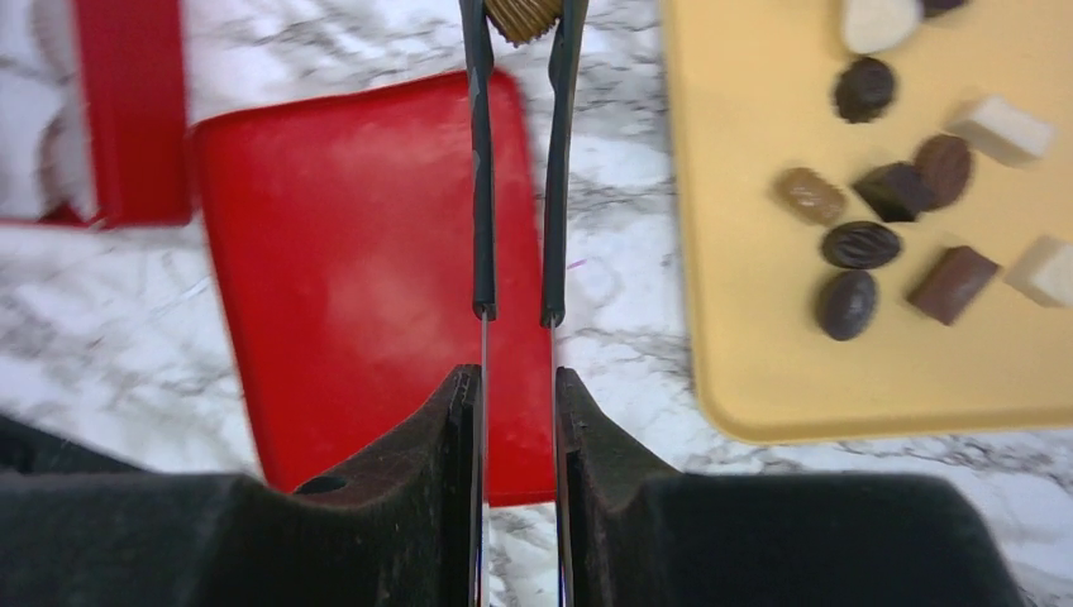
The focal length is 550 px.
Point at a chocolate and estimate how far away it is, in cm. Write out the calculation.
Pixel: (963, 272)
Edges: (927, 315), (979, 253)
Apparent span = √((979 − 927)² + (315 − 253)²) = 81 px
Physical span ≈ 3.7 cm
Depth = focal length × physical span ÷ apparent span = 550 × 3.7 ÷ 81 = 25.1 cm
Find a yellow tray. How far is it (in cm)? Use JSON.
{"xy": [921, 378], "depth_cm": 28.8}
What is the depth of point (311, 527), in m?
0.042
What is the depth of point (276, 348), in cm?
34.4
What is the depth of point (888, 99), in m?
0.255
